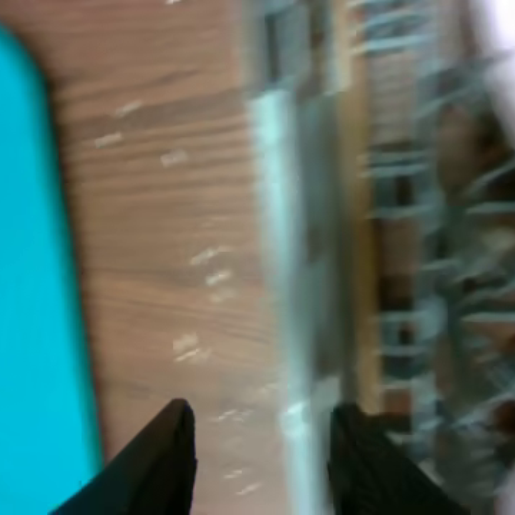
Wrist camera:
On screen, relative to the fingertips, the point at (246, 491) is lower.
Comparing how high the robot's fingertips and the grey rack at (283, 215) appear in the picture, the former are lower.
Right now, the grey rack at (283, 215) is 6 cm from the gripper tips.
